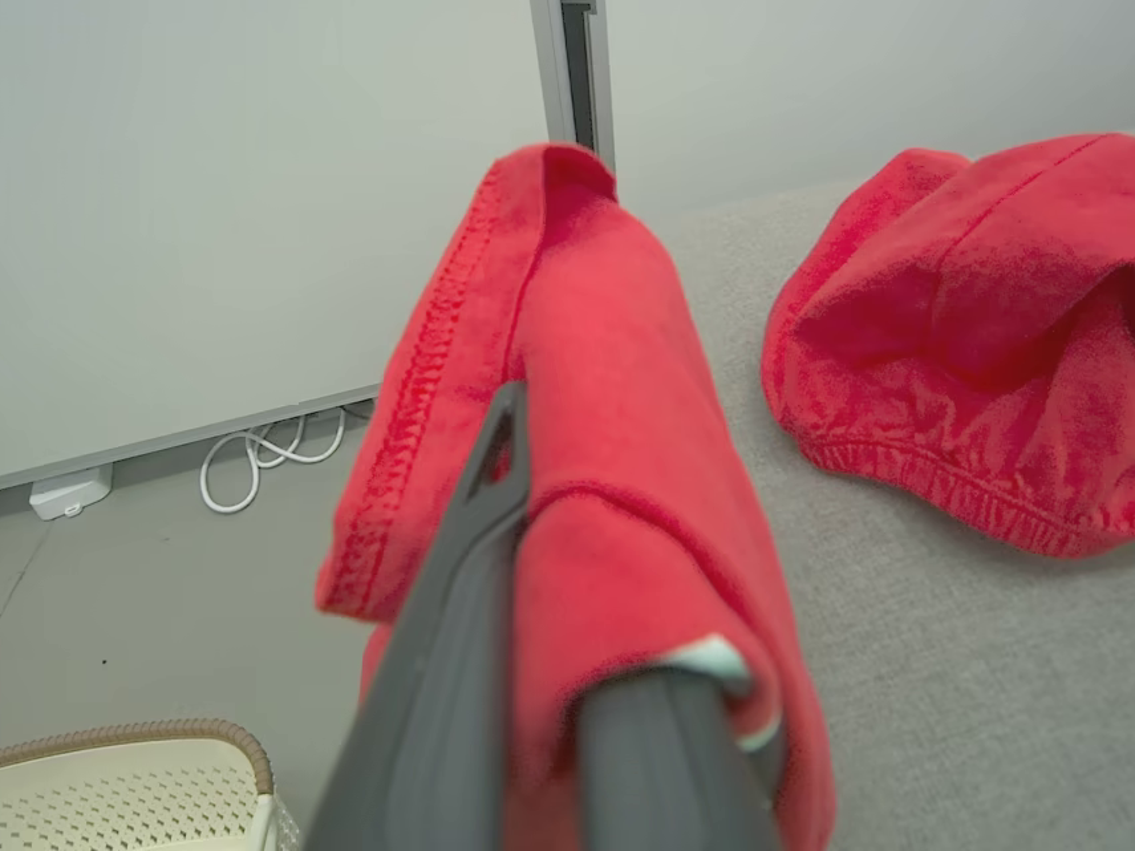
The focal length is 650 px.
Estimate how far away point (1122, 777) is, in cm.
17.3
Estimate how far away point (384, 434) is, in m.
0.095
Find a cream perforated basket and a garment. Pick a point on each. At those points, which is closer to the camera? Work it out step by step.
Cream perforated basket: pixel (161, 782), depth ≈ 45.7 cm
Garment: pixel (1046, 357), depth ≈ 20.7 cm
Depths: 20.7 < 45.7
Answer: garment
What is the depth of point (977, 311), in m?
0.208
